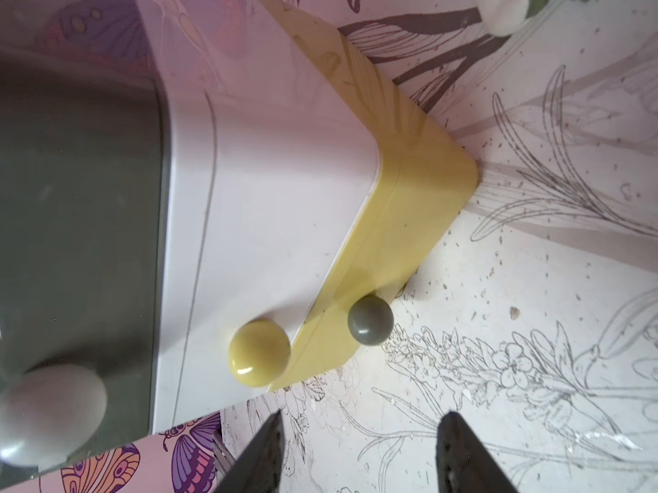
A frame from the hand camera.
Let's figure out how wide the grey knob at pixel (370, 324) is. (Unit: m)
0.03 meters
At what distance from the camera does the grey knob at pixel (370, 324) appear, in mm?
183 millimeters
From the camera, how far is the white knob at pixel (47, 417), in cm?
10 centimeters
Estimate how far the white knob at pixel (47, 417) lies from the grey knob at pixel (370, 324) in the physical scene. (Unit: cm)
13 centimeters
